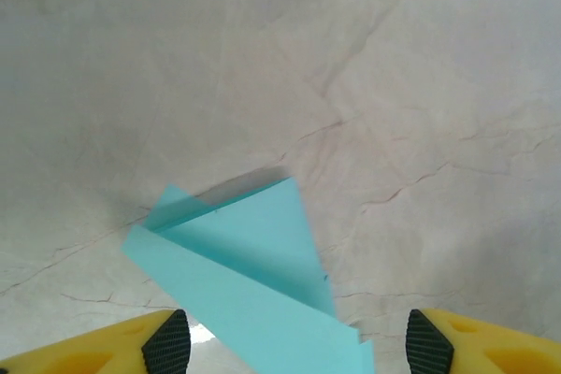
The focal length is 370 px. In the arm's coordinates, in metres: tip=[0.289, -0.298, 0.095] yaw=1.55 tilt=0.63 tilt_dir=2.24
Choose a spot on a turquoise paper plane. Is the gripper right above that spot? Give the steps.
Turquoise paper plane: at (237, 262)
Where the gripper would land: (209, 259)
Error right in the picture: about 0.013 m
Error up in the picture: about -0.003 m
Picture right, in the arm's axes = (cos(yaw), sin(yaw)) = (cos(1.55), sin(1.55)) = (0.021, 1.000)
Picture up, in the arm's axes = (-sin(yaw), cos(yaw)) = (-1.000, 0.021)
Move = error right * picture right + error up * picture up = 0.013 * (0.021, 1.000) + (-0.003) * (-1.000, 0.021) = (0.003, 0.013) m
Goal = tip + move = (0.289, -0.298) + (0.003, 0.013) = (0.292, -0.285) m
Distance to move = sqrt(0.003^2 + 0.013^2) = 0.013 m
Lined up (within 0.02 m)? 0.013 < 0.02, so yes
